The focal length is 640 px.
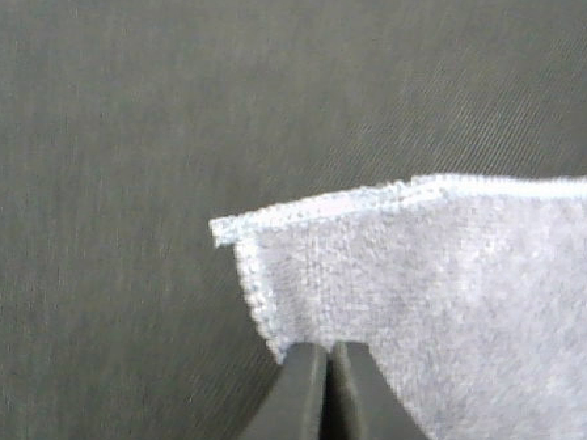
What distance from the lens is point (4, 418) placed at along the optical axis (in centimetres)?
20.6

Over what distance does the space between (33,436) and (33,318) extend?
41mm

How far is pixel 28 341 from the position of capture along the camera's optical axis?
222 mm

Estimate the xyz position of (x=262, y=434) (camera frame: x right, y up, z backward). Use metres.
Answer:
(-0.004, -0.028, -0.085)

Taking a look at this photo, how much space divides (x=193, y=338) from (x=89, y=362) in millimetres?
34

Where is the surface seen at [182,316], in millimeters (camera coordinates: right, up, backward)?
(-38, -33, -224)

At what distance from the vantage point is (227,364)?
21.2 centimetres

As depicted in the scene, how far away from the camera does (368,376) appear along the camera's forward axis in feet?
0.330

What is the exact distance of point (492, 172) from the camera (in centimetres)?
25.3

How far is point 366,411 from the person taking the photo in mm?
90

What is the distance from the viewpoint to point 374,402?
0.093m

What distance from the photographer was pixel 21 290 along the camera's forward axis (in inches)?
9.20

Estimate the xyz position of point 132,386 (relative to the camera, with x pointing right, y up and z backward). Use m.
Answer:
(-0.051, -0.053, -0.210)

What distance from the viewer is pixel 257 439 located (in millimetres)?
84

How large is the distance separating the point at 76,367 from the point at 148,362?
23 mm
